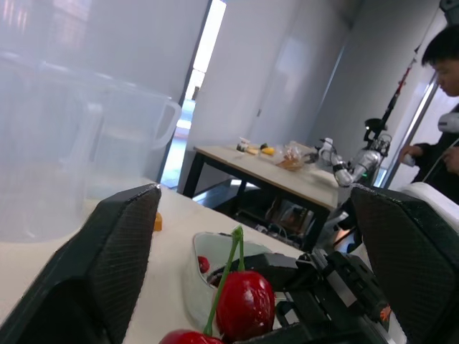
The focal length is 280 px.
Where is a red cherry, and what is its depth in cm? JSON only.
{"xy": [246, 308], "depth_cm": 11.5}
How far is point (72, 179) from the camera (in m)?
0.430
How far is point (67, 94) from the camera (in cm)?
37.0
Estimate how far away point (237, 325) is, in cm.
11.4
